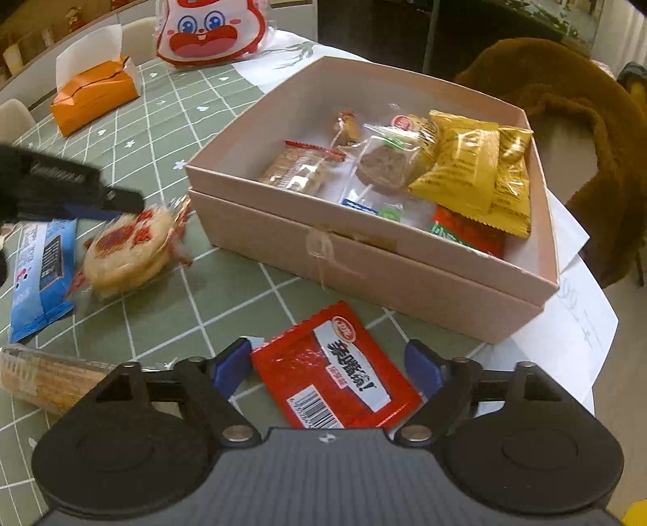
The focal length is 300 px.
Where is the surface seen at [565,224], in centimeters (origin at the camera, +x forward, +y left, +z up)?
(21.5, -22.3, 4.6)

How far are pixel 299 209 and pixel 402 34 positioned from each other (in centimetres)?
233.9

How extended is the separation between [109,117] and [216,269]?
39.5 centimetres

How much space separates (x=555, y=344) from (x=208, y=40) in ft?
1.980

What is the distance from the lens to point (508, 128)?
174mm

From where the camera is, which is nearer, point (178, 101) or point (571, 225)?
point (571, 225)

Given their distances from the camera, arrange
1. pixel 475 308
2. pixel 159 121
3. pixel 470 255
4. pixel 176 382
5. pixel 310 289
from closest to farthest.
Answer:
pixel 176 382, pixel 470 255, pixel 475 308, pixel 310 289, pixel 159 121

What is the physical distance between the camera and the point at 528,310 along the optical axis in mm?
124

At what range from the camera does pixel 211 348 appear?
6.41 inches

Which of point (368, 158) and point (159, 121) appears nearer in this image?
point (368, 158)

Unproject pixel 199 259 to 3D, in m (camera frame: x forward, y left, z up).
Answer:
(0.195, 0.087, 0.009)

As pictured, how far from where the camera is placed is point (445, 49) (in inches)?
64.22

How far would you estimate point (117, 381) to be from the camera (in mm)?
66

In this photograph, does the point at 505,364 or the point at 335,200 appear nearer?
the point at 505,364

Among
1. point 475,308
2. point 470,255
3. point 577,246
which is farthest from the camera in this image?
point 577,246

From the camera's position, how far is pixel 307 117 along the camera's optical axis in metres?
0.254

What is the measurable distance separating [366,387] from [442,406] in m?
0.082

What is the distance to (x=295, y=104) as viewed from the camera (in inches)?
8.97

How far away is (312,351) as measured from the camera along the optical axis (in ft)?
0.510

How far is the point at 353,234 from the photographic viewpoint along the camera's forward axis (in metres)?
0.135

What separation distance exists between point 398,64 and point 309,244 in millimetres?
2400

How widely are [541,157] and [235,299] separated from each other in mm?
613

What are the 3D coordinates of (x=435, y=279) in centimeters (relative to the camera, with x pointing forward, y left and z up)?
(13.6, -5.1, -0.3)
